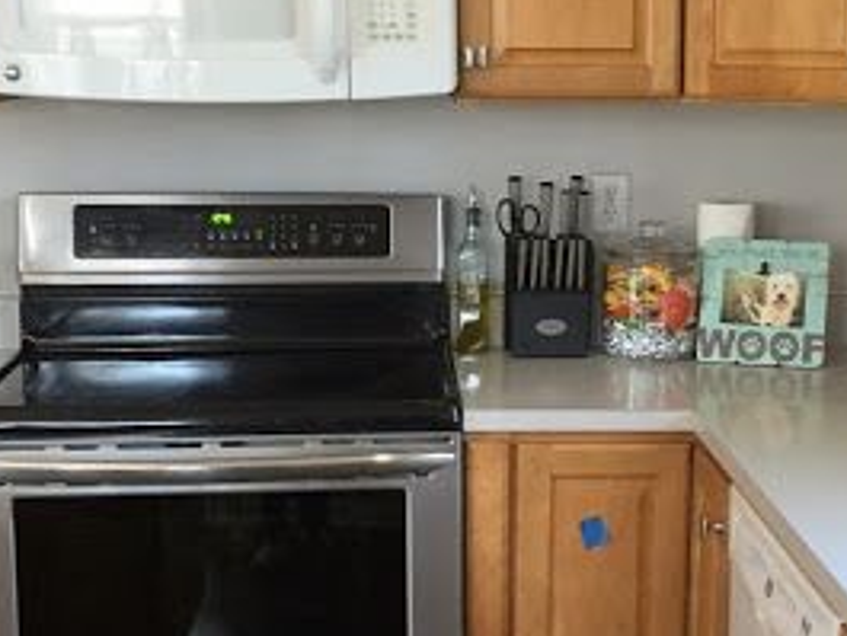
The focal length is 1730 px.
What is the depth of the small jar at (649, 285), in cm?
299.4
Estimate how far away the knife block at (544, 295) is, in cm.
302.7
